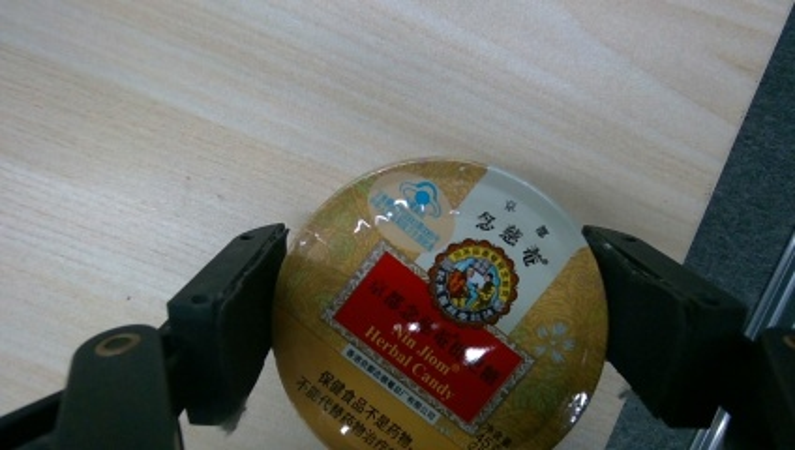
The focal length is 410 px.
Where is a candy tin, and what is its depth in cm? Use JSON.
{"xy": [439, 306], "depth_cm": 7.2}
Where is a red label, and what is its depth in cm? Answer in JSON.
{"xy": [450, 357], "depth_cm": 7.2}
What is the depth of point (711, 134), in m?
0.105
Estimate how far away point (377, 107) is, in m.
0.106
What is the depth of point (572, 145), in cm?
10.6
